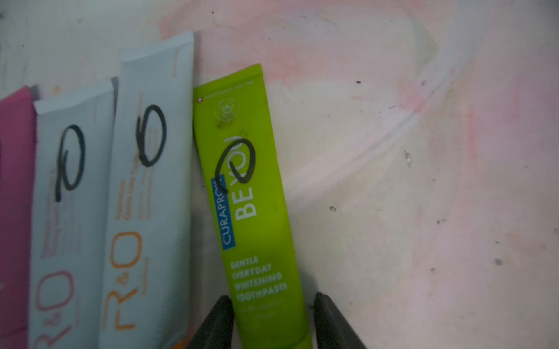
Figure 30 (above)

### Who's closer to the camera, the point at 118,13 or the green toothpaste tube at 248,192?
the green toothpaste tube at 248,192

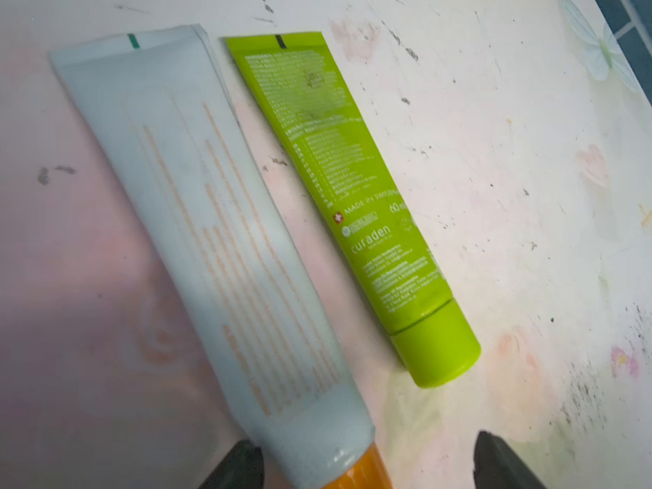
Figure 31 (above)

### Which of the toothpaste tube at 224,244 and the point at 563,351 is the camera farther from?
the point at 563,351

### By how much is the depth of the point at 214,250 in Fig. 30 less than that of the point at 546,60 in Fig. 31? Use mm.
153 mm

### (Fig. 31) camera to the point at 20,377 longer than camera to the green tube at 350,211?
no

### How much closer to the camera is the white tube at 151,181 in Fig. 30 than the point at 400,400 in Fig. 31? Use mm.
43 mm

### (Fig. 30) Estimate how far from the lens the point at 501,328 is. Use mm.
92 mm

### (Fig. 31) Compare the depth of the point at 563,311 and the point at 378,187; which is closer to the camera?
the point at 378,187

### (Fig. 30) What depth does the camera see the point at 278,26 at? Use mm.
115 mm

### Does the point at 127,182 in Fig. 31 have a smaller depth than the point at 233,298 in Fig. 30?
no

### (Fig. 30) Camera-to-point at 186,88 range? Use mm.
105 mm

